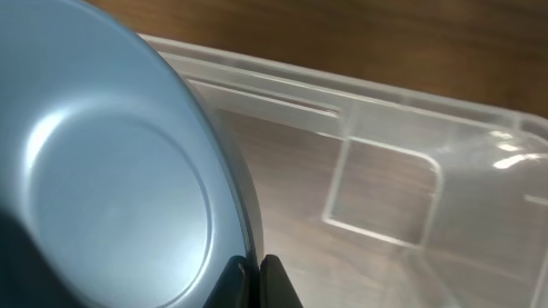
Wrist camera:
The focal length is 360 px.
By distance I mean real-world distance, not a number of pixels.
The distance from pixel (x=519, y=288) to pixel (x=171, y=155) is 27 cm.
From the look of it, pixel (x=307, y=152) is 29 cm from the camera.
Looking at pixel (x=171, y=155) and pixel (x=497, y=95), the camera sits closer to pixel (x=171, y=155).
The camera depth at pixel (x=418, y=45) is 28 cm.
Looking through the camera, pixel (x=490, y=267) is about 27 cm away.
